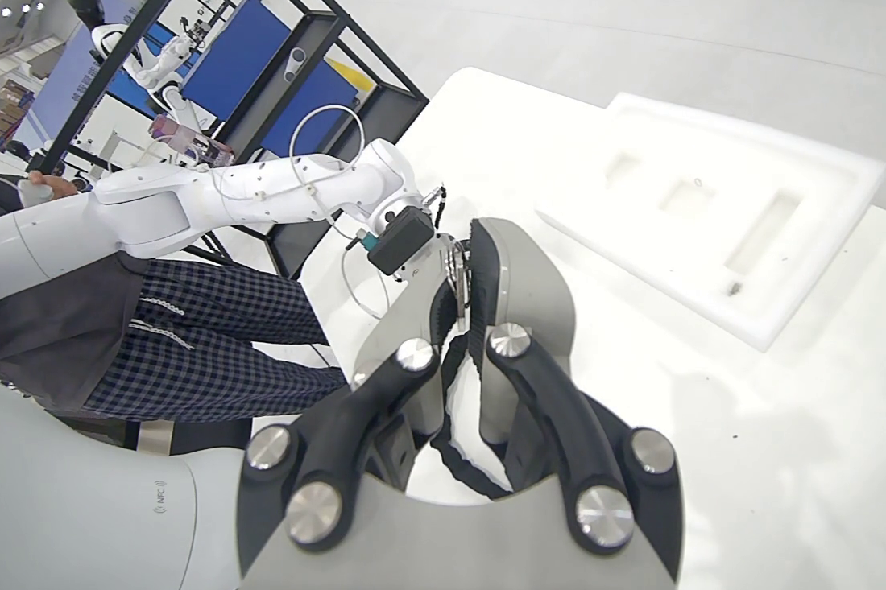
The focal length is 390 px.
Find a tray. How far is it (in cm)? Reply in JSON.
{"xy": [715, 201], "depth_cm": 40.3}
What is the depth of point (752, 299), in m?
0.343
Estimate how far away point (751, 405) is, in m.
0.341
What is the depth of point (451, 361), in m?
0.527
